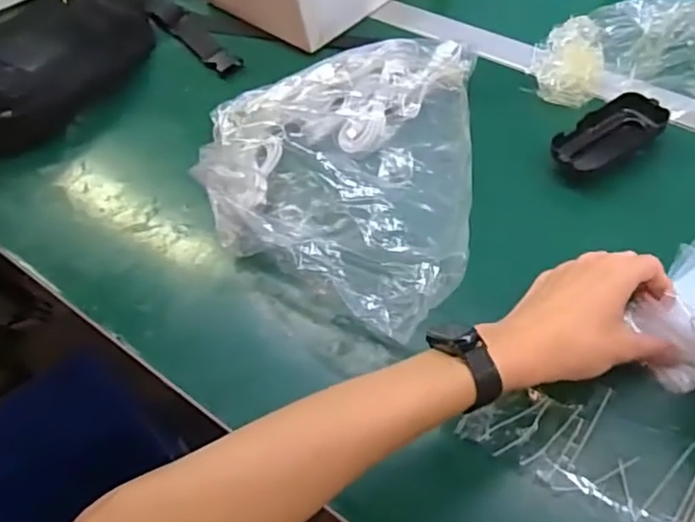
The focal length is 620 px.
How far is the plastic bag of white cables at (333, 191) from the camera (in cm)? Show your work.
Edge pixels: (400, 38), (402, 344)
Real span ≈ 25.8 cm
Apparent span = √((402 − 400)² + (344 − 38)²) = 306 px
Distance = focal length × real span ÷ apparent span = 620 × 25.8 ÷ 306 = 52.3 cm
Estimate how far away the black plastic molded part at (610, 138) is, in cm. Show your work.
Edge pixels: (556, 163), (660, 105)
Real span ≈ 10.6 cm
Apparent span = √((660 − 556)² + (163 − 105)²) = 119 px
Distance = focal length × real span ÷ apparent span = 620 × 10.6 ÷ 119 = 55.2 cm
